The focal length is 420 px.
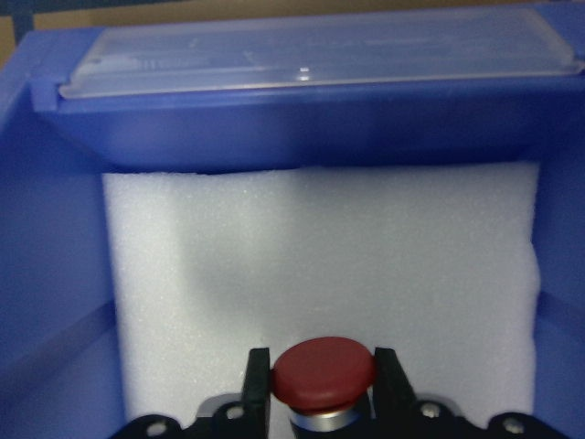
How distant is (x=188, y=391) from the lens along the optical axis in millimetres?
180

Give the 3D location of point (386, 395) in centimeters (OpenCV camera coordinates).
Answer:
(2.8, 5.4, 13.2)

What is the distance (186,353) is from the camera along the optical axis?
17.8 cm

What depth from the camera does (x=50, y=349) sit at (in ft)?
0.450

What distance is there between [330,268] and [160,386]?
0.088 m

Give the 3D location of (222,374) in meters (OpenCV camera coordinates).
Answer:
(-0.031, 0.065, 0.179)

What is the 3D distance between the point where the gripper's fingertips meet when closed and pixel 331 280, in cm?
3.6

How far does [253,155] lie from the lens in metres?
0.164

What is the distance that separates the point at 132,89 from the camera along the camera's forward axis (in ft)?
0.424

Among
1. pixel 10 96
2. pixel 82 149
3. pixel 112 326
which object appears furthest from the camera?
pixel 112 326

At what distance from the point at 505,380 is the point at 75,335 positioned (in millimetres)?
168

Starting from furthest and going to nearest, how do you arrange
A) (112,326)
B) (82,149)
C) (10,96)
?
1. (112,326)
2. (82,149)
3. (10,96)

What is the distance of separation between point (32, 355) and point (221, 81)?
10.1 cm

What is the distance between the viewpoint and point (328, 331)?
175 mm

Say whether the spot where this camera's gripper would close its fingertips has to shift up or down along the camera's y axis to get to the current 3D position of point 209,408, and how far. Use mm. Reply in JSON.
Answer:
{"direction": "down", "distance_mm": 21}

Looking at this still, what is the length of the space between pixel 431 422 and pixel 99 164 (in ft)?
0.471

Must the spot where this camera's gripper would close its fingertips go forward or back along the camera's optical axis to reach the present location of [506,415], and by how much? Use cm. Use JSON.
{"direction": "back", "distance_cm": 5.4}

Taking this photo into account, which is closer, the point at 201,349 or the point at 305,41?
the point at 305,41

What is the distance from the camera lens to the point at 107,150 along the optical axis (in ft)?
0.512

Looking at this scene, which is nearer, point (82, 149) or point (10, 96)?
point (10, 96)

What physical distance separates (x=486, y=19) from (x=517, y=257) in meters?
0.089

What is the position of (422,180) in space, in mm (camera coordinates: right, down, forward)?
(50, -16, 166)

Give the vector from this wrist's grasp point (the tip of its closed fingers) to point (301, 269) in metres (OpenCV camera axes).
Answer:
(-0.010, -0.038, 0.011)

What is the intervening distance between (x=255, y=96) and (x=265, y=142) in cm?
2.7

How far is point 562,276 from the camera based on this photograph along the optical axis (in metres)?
0.152

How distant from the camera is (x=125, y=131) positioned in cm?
14.3

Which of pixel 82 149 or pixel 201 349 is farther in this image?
pixel 201 349
